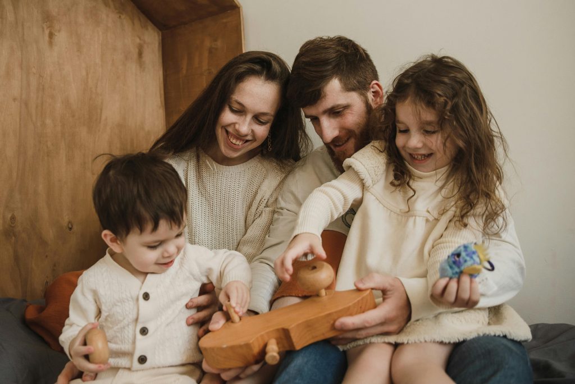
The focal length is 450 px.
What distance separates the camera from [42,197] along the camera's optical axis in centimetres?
144

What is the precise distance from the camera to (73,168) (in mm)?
1538

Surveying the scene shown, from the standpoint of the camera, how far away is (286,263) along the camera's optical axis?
2.93ft

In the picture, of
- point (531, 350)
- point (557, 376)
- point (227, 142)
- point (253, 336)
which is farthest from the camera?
point (227, 142)

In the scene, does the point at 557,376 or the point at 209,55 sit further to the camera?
the point at 209,55

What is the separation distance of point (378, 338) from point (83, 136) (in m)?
1.20

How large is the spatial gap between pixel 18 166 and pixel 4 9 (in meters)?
0.46

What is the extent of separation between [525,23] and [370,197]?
0.76 m

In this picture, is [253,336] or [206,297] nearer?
[253,336]

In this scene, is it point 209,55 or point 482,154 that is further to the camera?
point 209,55

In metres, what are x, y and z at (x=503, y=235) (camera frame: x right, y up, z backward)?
(0.48, -0.10, -1.01)

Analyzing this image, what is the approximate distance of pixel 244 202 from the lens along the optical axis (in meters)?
1.42

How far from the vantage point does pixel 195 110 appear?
1419mm

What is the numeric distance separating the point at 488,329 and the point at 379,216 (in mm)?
341

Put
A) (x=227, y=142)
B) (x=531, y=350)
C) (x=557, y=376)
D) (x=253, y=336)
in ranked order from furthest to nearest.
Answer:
(x=227, y=142)
(x=531, y=350)
(x=557, y=376)
(x=253, y=336)

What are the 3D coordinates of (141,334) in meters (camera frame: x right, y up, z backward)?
(-0.31, -0.30, -0.95)

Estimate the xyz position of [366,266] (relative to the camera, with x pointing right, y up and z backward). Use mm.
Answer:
(187, -177, -1078)

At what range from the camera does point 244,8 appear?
1767 mm

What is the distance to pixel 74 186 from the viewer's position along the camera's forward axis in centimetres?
155

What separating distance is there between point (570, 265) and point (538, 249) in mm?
93

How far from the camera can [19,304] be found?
1.29m

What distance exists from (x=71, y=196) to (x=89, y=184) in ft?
0.29

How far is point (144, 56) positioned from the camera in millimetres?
1818
